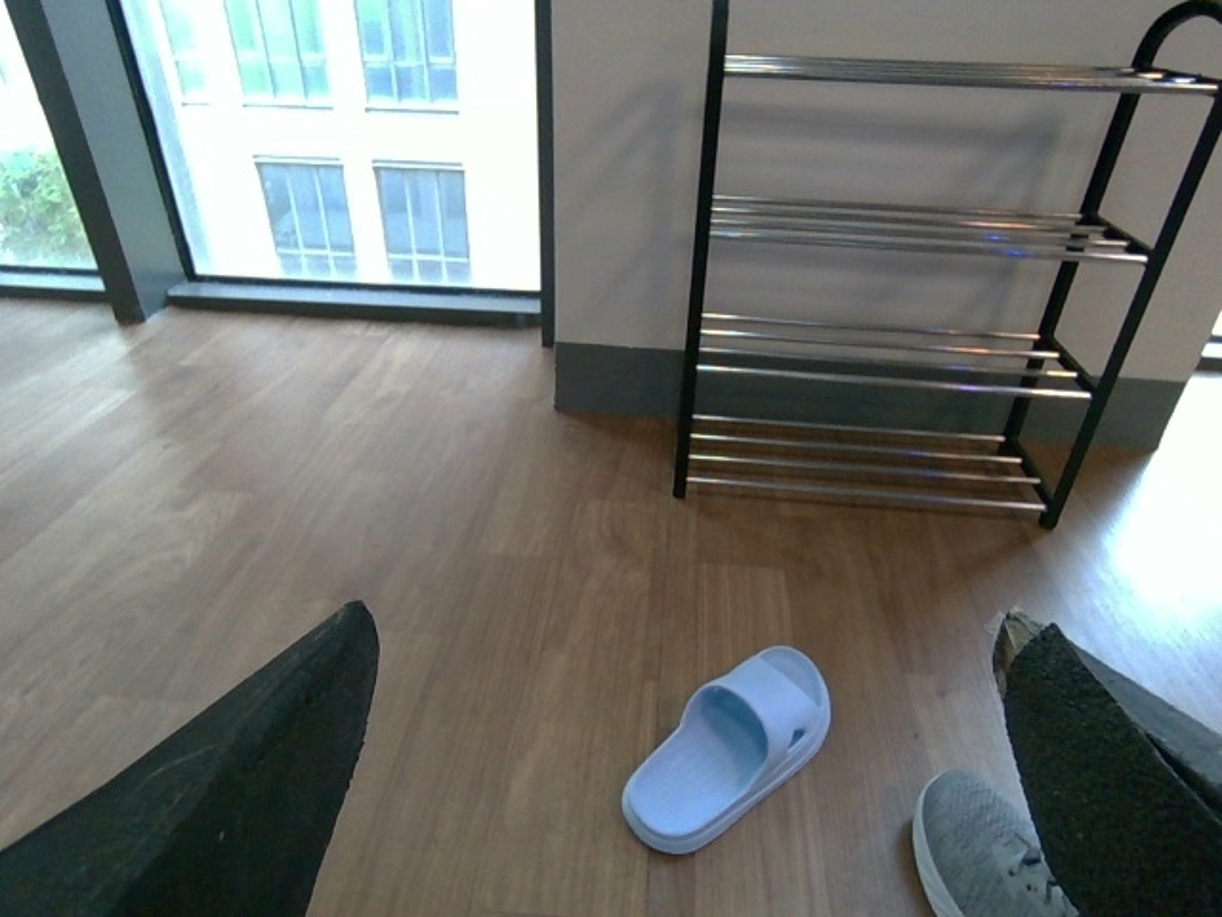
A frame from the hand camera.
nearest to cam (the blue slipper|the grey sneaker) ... the grey sneaker
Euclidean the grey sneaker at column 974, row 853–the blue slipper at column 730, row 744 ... 19.6 cm
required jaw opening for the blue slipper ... 9.7 cm
